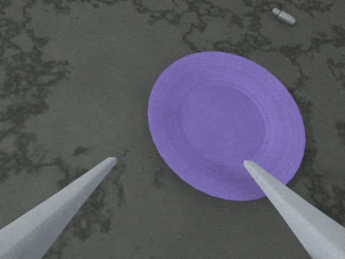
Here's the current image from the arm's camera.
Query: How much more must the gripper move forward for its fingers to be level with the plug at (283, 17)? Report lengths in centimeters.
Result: approx. 26.6 centimeters
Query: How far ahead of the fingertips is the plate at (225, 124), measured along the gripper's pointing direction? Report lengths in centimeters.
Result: approx. 13.1 centimeters
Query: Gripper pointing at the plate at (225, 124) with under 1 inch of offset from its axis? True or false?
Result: false
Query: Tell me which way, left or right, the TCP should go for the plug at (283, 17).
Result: right
